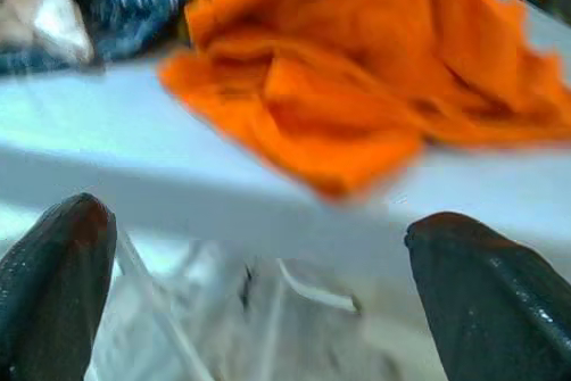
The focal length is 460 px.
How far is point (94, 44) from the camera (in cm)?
29.5
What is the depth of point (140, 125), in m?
0.226
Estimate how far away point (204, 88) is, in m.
0.243
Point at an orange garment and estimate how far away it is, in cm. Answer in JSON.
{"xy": [363, 75], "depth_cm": 23.4}
